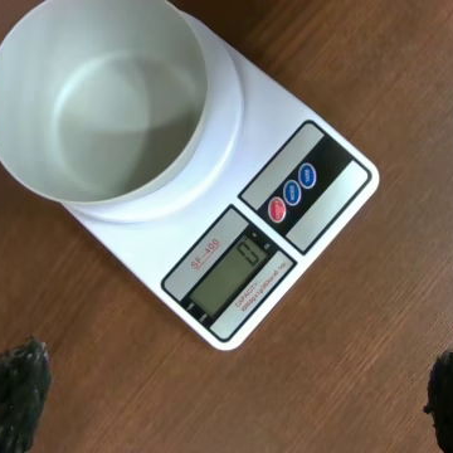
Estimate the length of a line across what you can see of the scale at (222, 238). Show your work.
True size: about 15.1 cm
Opposite edges: (133, 273), (289, 93)
Size in pixels = sqrt((289 - 133)^2 + (273 - 93)^2) = 238 px
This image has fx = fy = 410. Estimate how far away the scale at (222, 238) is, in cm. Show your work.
Depth = focal length * true size / size in pixels = 410 * 15.1 / 238 = 26.0 cm
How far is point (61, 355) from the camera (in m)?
0.276
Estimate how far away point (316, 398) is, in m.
0.257
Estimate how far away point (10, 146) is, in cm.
21.4
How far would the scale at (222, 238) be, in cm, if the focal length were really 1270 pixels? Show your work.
Depth = focal length * true size / size in pixels = 1270 * 15.1 / 238 = 80.6 cm
